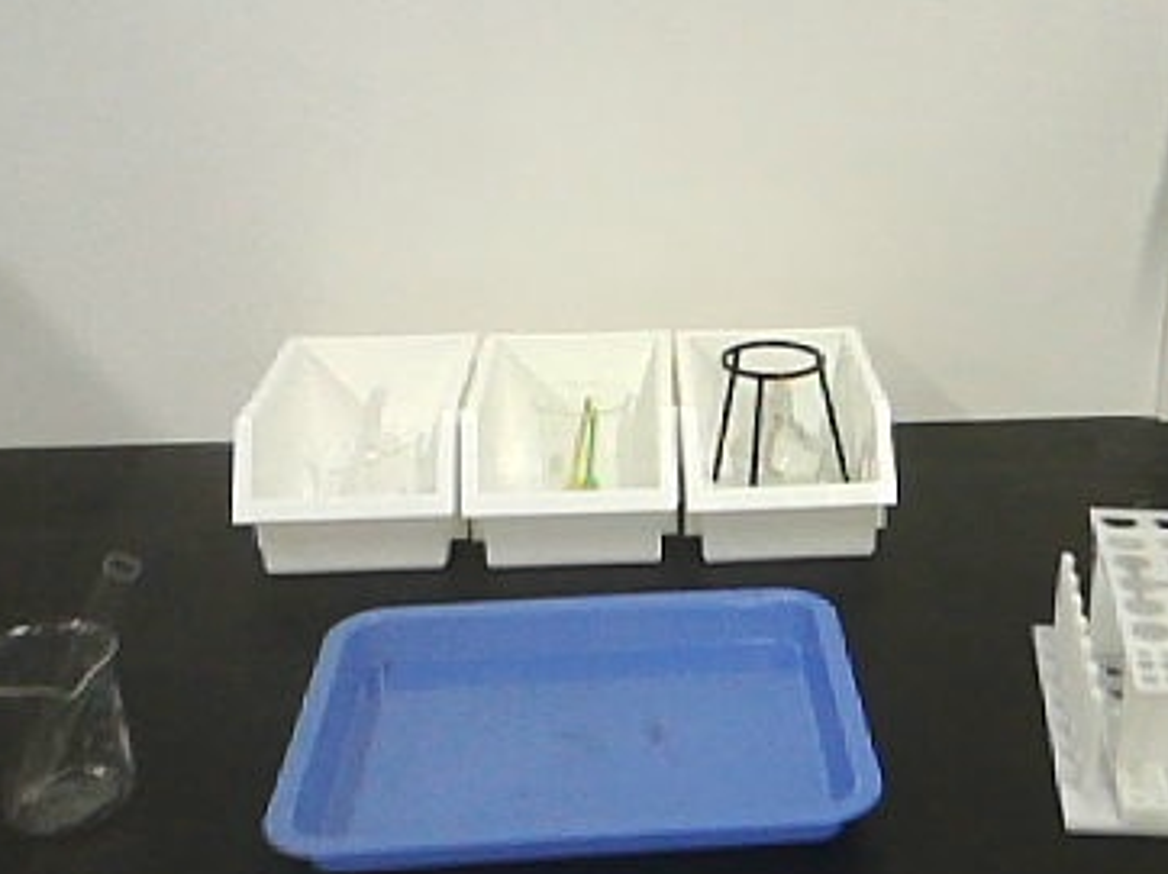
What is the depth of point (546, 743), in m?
0.962
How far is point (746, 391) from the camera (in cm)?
133.8
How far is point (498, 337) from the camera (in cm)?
134.3
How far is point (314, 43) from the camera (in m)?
1.291
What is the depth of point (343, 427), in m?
1.332
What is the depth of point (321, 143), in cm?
132.1
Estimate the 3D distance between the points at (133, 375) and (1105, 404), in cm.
86.7
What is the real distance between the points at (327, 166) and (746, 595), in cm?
55.4
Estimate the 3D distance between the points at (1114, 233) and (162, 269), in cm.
82.5
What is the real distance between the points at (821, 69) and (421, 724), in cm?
65.7
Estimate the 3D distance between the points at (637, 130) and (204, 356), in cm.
42.8
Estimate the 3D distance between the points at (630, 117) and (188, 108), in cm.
36.2
